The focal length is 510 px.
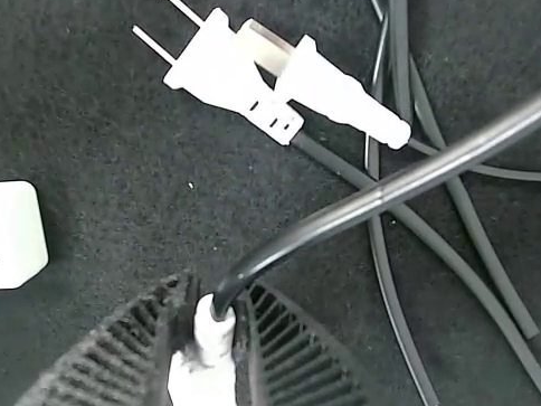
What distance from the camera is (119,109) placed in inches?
5.87

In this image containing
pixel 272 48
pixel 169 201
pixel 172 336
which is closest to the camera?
pixel 172 336

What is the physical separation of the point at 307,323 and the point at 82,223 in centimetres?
8.5

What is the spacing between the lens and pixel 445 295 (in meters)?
0.161

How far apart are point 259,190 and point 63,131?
0.062m

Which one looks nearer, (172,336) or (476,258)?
(172,336)

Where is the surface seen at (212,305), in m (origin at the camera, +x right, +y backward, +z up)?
(-0.013, -0.115, -0.024)

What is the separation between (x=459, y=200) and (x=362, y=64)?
48mm

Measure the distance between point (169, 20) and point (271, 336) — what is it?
0.301ft

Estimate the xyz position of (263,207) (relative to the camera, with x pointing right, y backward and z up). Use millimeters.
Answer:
(-2, -155, -1)

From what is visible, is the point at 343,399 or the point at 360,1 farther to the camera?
the point at 360,1

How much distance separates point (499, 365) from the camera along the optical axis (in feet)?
0.544

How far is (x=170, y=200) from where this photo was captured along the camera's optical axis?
15.5cm

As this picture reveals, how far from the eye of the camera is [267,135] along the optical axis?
150 millimetres

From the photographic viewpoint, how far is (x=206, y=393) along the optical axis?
128mm

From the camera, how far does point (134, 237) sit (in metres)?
0.158

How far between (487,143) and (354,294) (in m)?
0.083

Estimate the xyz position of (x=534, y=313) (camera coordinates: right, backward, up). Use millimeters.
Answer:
(81, -161, -34)

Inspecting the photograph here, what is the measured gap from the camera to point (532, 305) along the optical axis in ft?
0.528

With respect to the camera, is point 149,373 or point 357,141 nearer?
point 149,373

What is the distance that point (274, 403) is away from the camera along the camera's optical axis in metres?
0.088

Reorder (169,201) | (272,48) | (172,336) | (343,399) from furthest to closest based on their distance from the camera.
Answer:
(169,201), (272,48), (172,336), (343,399)

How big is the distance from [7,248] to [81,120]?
0.043 meters
